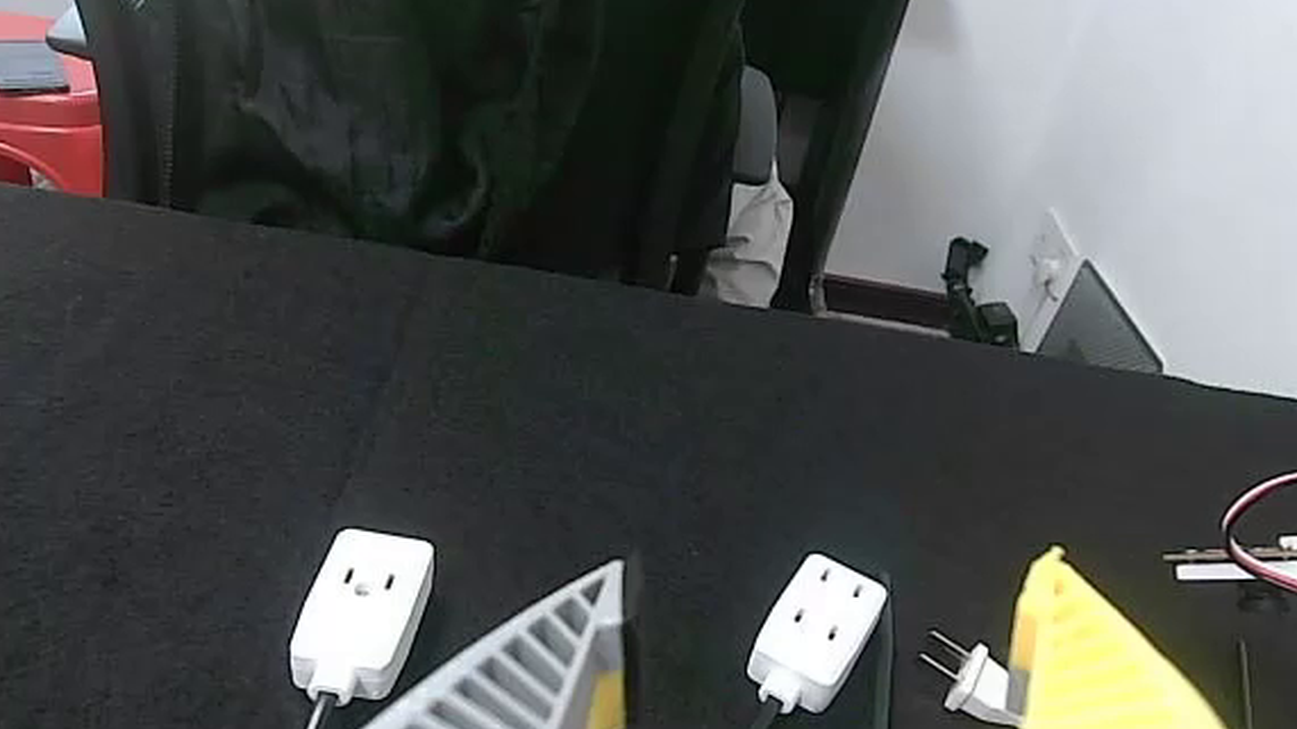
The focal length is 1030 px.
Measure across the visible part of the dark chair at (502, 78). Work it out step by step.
Real size ≈ 38.7 cm
Edges: (98, 78), (739, 78)
Size in pixels = 739 − 98 = 641 px
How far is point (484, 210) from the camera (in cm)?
62.8
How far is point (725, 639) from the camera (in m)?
0.335
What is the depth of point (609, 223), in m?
0.693
